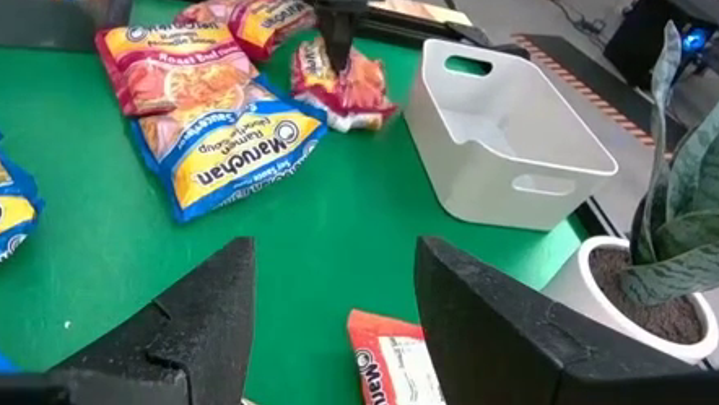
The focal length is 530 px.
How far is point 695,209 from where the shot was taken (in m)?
0.334

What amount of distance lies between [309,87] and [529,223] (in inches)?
9.34

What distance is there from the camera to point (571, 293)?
0.374 m

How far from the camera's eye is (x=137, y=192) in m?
0.383

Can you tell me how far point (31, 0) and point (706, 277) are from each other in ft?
1.756

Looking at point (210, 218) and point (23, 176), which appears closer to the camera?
point (23, 176)

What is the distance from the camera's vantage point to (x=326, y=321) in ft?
1.184

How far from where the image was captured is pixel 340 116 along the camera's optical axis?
1.685 feet

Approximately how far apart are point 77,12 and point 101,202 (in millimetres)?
208

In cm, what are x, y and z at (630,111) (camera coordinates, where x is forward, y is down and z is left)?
(295.6, -48.1, -140.5)

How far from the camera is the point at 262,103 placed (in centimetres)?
43.8

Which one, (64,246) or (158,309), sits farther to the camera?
(64,246)

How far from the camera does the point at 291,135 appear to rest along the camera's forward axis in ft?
1.384

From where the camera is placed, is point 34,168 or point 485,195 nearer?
point 34,168

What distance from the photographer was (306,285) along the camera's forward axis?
0.377 metres

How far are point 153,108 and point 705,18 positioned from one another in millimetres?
3390

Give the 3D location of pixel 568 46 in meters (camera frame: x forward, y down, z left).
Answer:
(3.430, -0.968, -1.279)

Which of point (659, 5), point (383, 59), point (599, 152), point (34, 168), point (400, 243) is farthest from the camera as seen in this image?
point (659, 5)

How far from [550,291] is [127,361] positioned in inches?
15.07

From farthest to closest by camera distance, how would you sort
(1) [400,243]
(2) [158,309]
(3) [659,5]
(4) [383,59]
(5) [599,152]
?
1. (3) [659,5]
2. (4) [383,59]
3. (5) [599,152]
4. (1) [400,243]
5. (2) [158,309]

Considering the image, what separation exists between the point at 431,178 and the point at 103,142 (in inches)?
11.50

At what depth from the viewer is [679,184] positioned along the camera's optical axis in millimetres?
340

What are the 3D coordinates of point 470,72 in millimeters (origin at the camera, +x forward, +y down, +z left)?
(609, -145, -122)
